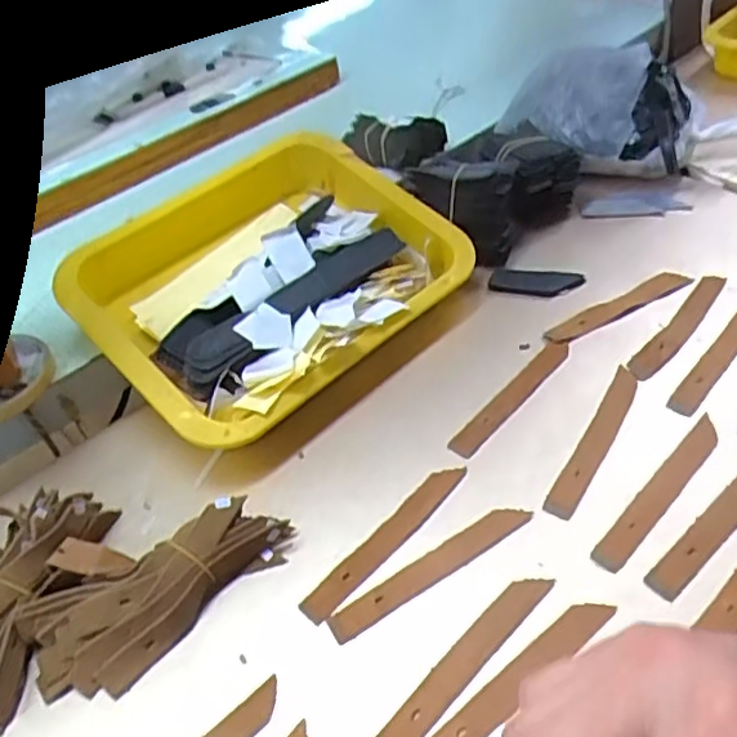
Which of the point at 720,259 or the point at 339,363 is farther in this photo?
the point at 720,259

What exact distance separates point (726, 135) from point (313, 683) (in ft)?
1.787

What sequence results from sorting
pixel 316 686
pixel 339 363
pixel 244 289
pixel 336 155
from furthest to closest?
pixel 336 155
pixel 244 289
pixel 339 363
pixel 316 686

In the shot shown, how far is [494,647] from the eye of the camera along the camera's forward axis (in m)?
0.356

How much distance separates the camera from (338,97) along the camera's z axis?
31.01 inches

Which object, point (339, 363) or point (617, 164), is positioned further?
point (617, 164)

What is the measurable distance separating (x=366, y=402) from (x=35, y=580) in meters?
0.220

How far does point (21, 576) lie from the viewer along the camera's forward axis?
38.9 centimetres

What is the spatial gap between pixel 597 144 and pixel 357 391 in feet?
1.034

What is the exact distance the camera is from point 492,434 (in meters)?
0.448

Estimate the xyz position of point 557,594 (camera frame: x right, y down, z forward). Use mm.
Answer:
(96, 116, 370)

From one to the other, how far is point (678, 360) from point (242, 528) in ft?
0.995

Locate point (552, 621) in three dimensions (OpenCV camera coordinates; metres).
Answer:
(0.091, 0.126, 0.360)

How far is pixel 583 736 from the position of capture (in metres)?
0.176

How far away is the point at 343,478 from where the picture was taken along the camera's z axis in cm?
45.4

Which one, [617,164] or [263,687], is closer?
[263,687]

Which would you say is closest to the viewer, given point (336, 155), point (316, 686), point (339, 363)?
point (316, 686)

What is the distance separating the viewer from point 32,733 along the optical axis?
35.3 centimetres

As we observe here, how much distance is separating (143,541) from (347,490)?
125 millimetres

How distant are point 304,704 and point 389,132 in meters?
0.462

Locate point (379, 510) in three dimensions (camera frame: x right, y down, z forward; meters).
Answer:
(0.007, 0.088, 0.447)

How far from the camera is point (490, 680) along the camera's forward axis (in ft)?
1.123

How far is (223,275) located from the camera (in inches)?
20.81
